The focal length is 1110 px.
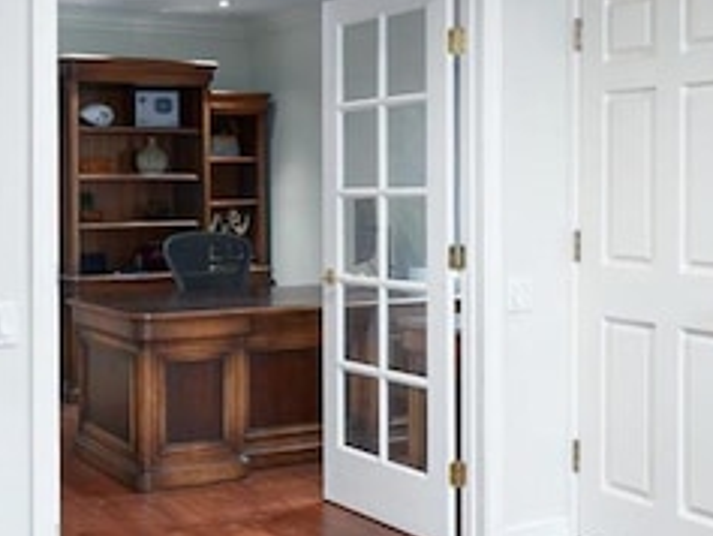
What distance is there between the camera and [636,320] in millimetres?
3927

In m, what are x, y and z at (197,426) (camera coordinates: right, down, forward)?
(-0.75, 0.73, 5.13)

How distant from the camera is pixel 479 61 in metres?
3.95

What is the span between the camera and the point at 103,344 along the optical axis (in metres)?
5.33

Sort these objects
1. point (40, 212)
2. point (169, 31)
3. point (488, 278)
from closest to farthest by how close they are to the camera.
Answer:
point (40, 212) → point (488, 278) → point (169, 31)

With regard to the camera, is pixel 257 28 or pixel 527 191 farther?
pixel 257 28

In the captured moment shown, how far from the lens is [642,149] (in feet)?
12.7

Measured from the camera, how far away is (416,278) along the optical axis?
427cm

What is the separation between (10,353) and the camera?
3.00m

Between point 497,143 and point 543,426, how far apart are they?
1.04m

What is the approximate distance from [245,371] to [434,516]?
4.57ft

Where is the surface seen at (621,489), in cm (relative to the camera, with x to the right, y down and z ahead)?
(91, 77, 404)

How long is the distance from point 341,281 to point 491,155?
3.12 ft

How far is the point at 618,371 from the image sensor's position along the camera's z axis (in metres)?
4.01

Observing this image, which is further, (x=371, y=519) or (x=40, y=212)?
(x=371, y=519)

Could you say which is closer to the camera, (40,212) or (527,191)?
(40,212)

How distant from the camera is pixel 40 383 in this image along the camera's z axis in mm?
3035

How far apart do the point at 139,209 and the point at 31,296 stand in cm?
490

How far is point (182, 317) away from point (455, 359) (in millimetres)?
1478

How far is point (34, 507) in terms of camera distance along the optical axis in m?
3.04

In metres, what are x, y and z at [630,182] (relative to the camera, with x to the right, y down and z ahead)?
(0.92, -0.30, 3.92)

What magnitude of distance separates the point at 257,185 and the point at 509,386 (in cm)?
466

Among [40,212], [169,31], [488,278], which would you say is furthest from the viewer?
[169,31]
